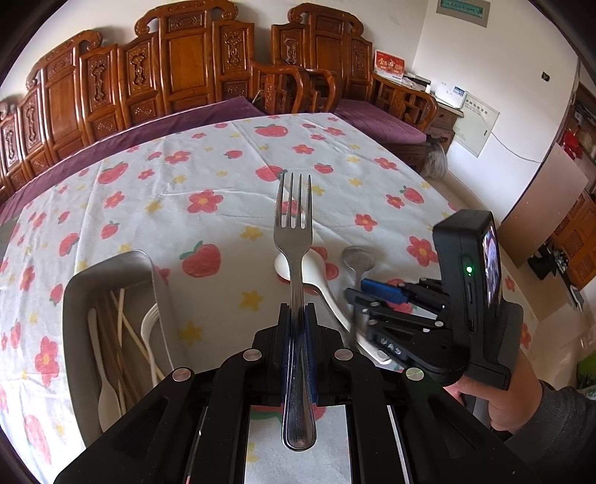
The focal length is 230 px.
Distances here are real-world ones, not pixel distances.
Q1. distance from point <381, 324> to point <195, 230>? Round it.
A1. 24 centimetres

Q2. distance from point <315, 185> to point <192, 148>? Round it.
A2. 28 centimetres

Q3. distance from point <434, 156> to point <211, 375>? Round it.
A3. 182 centimetres

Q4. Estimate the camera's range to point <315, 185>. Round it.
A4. 36 centimetres

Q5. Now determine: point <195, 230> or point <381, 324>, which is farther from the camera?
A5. point <195, 230>

